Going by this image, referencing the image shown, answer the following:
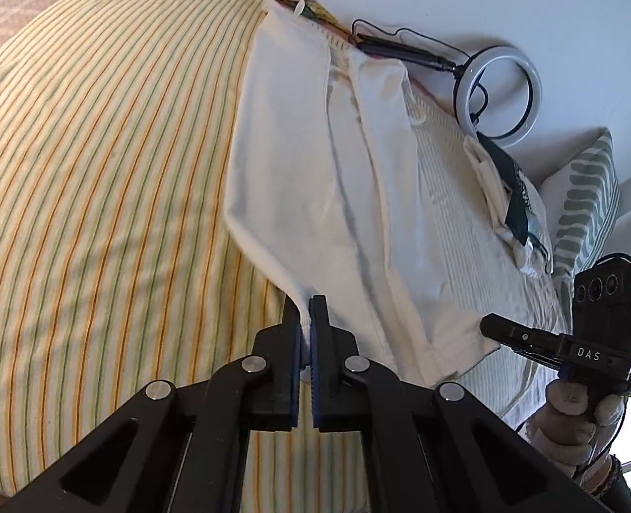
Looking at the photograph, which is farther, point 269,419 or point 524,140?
point 524,140

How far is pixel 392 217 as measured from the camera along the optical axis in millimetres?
247

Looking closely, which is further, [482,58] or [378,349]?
[482,58]

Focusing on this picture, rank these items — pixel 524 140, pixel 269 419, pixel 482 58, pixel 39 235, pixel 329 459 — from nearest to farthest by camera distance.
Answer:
pixel 269 419, pixel 39 235, pixel 329 459, pixel 482 58, pixel 524 140

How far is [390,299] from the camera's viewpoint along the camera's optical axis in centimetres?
20.9

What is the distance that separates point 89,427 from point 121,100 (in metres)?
0.188

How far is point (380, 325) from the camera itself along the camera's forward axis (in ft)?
0.579

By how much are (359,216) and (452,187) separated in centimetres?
21.7

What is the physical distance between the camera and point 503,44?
1.391ft

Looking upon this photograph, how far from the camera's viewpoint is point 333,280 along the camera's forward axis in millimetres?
172

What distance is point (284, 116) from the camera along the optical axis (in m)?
0.218

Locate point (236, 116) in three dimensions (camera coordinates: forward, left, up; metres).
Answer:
(0.193, 0.055, 0.097)

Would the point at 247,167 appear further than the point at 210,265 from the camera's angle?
Yes

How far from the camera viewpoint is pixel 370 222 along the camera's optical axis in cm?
23.1

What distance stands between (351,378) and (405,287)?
155 mm

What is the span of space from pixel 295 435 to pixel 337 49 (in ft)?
1.395

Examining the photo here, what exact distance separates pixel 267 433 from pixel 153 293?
8.9 cm

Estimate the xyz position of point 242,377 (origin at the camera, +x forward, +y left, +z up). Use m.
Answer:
(0.072, 0.018, -0.031)

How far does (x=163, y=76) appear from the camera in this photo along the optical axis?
0.568ft

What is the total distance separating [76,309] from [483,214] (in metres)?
0.484

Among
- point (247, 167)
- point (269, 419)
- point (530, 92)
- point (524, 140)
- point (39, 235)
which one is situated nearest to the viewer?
point (269, 419)

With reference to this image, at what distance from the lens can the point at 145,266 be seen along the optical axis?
5.17 inches

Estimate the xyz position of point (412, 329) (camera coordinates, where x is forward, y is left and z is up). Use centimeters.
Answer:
(19.6, -6.6, -5.0)
